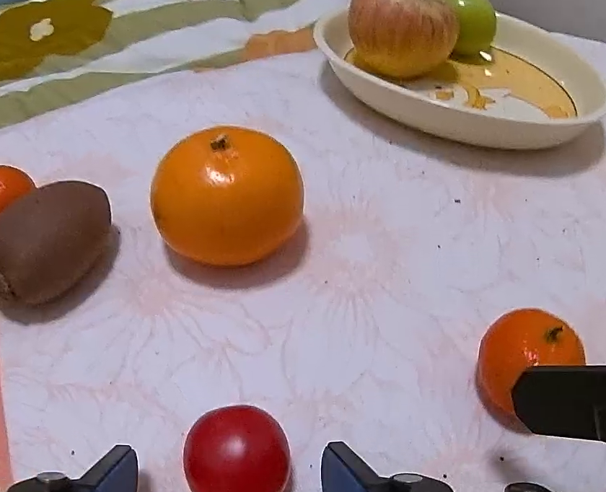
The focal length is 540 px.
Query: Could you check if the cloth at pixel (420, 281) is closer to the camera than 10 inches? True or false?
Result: true
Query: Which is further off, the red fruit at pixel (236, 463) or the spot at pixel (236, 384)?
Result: the spot at pixel (236, 384)
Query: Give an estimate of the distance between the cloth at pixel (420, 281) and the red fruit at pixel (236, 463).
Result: approximately 4.7 inches
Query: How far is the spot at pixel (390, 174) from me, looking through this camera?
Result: approximately 10.8 inches
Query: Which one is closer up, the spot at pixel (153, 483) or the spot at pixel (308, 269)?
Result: the spot at pixel (153, 483)
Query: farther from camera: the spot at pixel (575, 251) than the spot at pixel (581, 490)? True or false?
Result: true
